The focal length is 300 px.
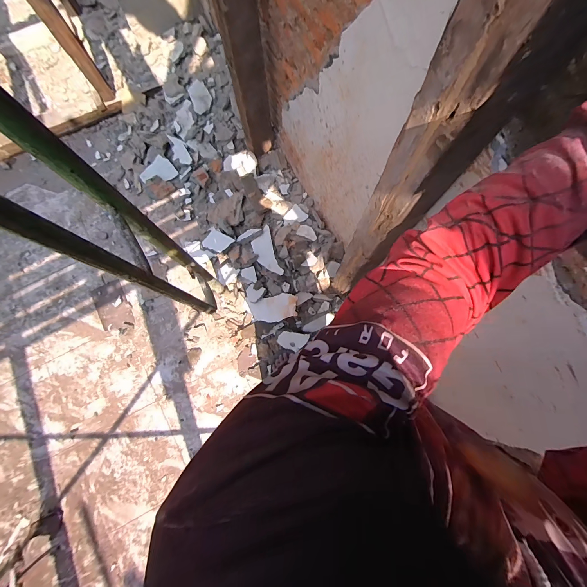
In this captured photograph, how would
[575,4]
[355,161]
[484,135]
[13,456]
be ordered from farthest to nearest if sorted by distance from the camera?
[13,456]
[355,161]
[484,135]
[575,4]

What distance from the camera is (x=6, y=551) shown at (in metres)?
1.109

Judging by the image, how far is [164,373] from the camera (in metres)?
1.353

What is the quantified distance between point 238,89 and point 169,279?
2.799ft

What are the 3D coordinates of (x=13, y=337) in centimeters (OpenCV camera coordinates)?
(-127.7, 20.0, 136.9)

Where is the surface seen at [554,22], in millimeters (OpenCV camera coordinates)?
(215, -223, 248)

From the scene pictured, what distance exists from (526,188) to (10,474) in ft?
5.845

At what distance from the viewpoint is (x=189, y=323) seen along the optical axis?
1.402 metres

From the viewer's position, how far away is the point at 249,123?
4.187 feet

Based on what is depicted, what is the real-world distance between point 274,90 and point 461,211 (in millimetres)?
1294

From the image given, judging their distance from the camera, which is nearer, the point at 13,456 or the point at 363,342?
the point at 363,342

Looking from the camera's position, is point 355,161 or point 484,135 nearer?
point 484,135

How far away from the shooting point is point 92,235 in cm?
149.3

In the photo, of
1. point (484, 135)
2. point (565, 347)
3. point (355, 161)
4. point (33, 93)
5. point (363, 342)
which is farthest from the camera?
point (33, 93)

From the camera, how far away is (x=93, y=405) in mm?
1280

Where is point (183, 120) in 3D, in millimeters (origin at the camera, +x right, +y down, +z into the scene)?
(-567, -893, 1554)

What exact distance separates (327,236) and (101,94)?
4.509ft

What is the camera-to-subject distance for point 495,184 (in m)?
0.248

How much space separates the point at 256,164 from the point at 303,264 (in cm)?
56.9

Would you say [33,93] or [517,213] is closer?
[517,213]

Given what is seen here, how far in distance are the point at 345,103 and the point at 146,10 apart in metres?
1.460

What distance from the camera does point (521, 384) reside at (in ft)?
2.208

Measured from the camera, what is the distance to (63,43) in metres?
1.269
